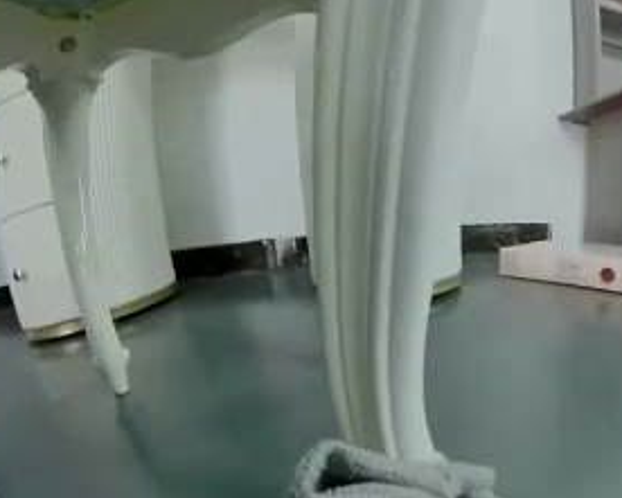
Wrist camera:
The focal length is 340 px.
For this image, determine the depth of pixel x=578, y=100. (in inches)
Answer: 31.4 inches
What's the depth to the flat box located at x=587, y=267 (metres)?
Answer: 0.465 metres
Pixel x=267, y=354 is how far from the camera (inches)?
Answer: 16.4 inches
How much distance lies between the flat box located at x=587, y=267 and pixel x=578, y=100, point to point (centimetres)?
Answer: 65.6 centimetres
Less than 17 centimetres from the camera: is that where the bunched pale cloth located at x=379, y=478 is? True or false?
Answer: true
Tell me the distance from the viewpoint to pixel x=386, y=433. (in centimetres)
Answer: 10.8 centimetres
